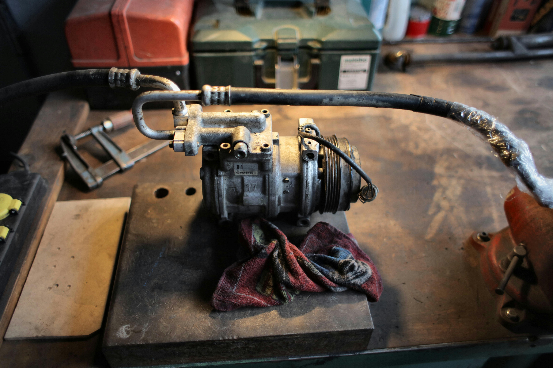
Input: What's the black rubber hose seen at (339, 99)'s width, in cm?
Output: 1.9 cm.
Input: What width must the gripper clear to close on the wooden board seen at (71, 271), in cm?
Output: 11.5 cm.
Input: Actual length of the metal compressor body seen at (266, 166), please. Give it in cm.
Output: 25.1 cm.
